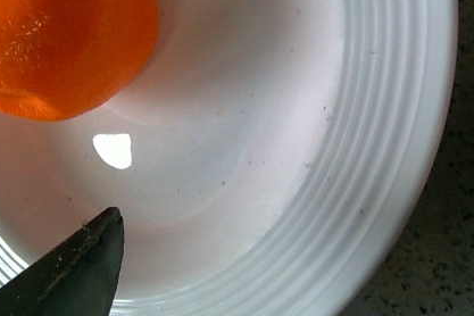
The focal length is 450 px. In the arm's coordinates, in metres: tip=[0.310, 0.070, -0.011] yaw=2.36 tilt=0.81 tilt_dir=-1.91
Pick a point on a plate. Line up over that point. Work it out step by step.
Plate: at (263, 160)
Spot straight below the gripper: (327, 221)
Gap right in the picture: about -0.029 m
Gap up in the picture: about 0.018 m
Picture right, in the arm's axes = (cos(yaw), sin(yaw)) = (cos(2.36), sin(2.36)) = (-0.710, 0.704)
Picture up, in the arm's axes = (-sin(yaw), cos(yaw)) = (-0.704, -0.710)
Move = gap right * picture right + gap up * picture up = -0.029 * (-0.710, 0.704) + 0.018 * (-0.704, -0.710) = (0.008, -0.033) m
Target = tip + move = (0.310, 0.070) + (0.008, -0.033) = (0.318, 0.037) m
Length of the move = sqrt(0.008^2 + (-0.033)^2) = 0.034 m
Lined up already (within 0.02 m)? 0.034 >= 0.02, so no
